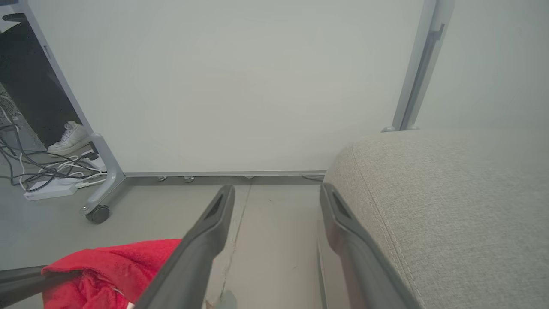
* **the caster at column 98, row 213 distance from the white shoe at column 71, row 137:** 30.0 inches
* **the power strip at column 43, row 180 distance from the white wheeled partition panel at column 235, row 86:** 39.2 inches
* **the seat at column 450, row 206 distance from the clothing at column 112, row 262:** 14.7 inches
* **point column 180, row 289 distance from point column 299, row 63:** 23.6 inches
* **point column 441, row 285 distance from point column 489, row 170:** 6.9 inches
* **point column 338, row 30 distance from point column 380, row 174:** 16.3 inches
* **closer: the power strip at column 43, row 180 or the caster at column 98, row 213:** the caster
* **viewer distance to the seat at column 450, row 206:** 8.4 inches
